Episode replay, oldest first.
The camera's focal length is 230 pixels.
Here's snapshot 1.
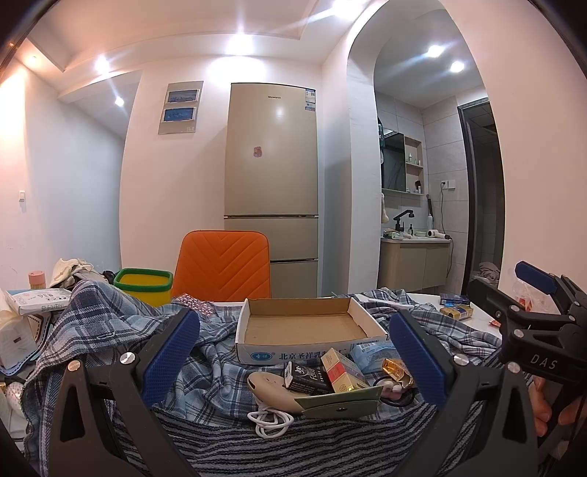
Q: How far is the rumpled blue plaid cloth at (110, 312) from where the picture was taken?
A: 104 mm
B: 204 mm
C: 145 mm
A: C: 145 mm
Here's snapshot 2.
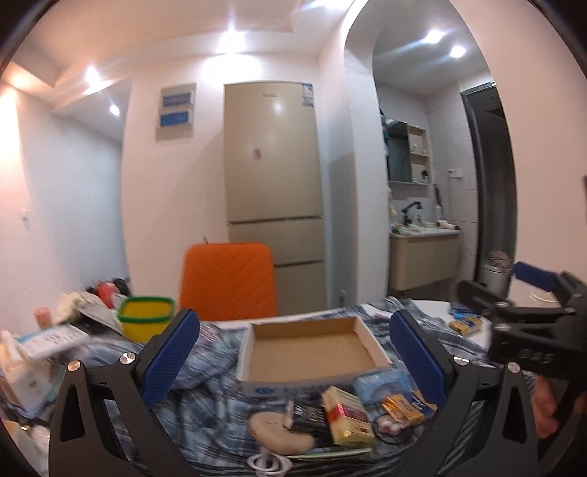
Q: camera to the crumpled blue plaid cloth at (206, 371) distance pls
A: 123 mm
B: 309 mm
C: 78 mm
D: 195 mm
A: B: 309 mm
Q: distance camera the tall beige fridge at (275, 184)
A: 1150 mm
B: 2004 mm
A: A: 1150 mm
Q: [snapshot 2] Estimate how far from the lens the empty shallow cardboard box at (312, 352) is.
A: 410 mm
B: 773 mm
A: A: 410 mm
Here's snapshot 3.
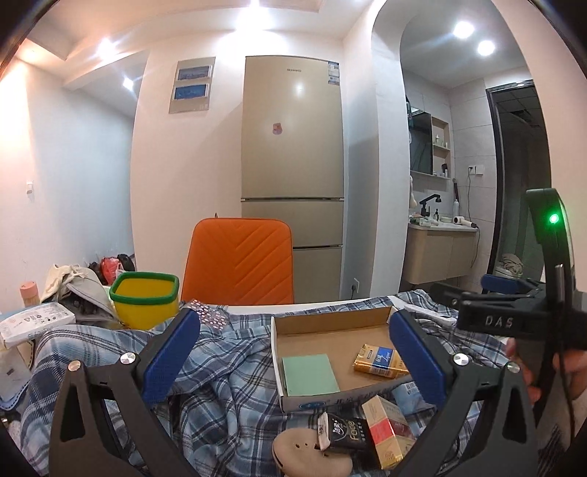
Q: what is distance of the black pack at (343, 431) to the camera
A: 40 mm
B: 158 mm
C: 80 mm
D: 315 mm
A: B: 158 mm
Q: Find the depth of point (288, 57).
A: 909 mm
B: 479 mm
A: A: 909 mm
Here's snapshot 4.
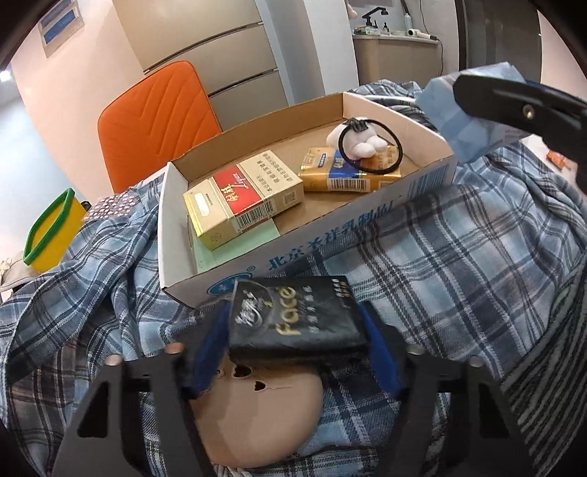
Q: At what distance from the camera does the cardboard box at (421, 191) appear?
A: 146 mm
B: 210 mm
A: A: 146 mm
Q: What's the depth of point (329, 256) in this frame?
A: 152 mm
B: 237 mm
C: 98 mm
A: A: 152 mm
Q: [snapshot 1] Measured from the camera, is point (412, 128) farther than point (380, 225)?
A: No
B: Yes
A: B: Yes
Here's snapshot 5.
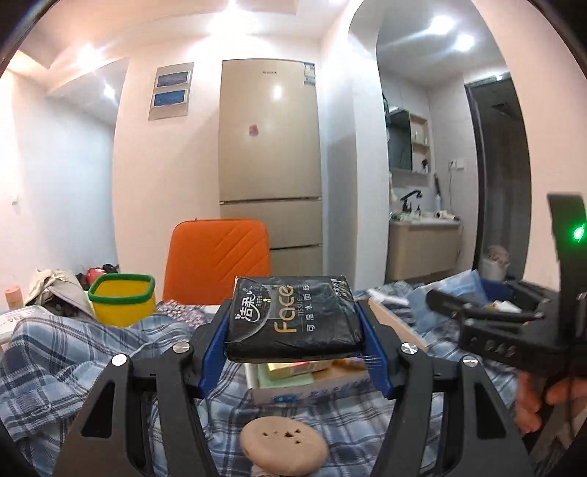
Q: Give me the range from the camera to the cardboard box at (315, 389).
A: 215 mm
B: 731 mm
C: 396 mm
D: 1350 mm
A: A: 215 mm
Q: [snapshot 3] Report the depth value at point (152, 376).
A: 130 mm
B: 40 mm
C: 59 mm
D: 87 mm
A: C: 59 mm
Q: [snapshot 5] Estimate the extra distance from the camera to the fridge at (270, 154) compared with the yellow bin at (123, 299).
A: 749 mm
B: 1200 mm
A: A: 749 mm
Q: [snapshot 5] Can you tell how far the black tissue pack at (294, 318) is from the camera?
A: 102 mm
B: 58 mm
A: A: 102 mm
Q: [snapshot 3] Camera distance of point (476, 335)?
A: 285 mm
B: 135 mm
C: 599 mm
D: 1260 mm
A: A: 285 mm
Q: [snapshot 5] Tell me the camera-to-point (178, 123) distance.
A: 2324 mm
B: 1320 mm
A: B: 1320 mm
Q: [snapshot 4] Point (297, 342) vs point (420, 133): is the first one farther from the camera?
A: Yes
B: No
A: B: No
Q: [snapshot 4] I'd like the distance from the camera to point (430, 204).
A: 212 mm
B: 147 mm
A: B: 147 mm
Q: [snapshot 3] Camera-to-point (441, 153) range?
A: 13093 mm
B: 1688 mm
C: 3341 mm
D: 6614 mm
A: B: 1688 mm
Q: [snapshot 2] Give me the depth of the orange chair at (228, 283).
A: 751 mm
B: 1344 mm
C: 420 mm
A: A: 751 mm
